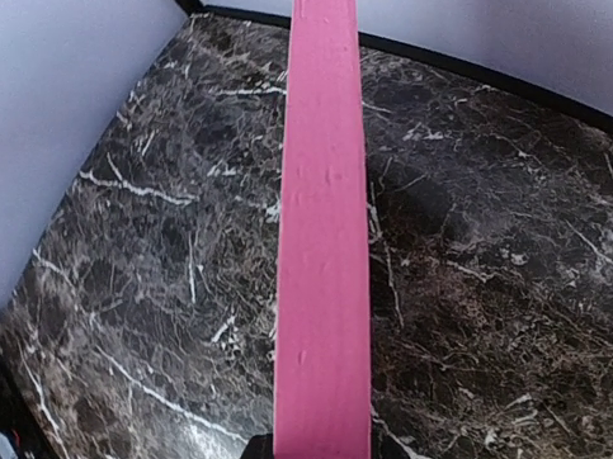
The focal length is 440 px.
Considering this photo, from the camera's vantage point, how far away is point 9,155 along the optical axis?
0.60 m

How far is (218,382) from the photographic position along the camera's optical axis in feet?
1.45

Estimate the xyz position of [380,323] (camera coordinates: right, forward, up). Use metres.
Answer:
(0.069, 0.400, -0.089)

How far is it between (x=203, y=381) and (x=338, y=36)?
417 mm

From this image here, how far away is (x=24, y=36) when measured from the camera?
1.759ft

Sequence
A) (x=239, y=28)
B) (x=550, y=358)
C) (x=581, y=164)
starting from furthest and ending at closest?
(x=239, y=28), (x=581, y=164), (x=550, y=358)

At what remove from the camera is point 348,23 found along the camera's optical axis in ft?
0.40

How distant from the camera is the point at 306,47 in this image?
0.391 ft

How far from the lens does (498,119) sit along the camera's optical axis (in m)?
0.42

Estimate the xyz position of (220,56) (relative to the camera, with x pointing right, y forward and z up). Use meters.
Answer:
(-0.134, 0.624, 0.265)

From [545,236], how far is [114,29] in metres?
0.72

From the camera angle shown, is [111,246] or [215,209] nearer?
[215,209]

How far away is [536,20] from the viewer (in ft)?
1.13

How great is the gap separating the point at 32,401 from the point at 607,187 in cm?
80.6

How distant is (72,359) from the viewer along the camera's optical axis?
0.54m

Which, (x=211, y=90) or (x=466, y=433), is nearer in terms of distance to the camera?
(x=466, y=433)

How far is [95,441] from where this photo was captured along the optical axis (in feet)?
1.57

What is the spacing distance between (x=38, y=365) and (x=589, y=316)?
0.72 metres

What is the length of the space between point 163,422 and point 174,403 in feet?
0.10

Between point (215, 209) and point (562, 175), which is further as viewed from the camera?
point (215, 209)

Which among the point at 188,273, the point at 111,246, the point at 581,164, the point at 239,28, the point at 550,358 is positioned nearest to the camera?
the point at 550,358

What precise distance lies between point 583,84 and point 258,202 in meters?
0.39

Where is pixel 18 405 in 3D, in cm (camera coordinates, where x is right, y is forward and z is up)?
(-46.0, 54.9, -27.6)
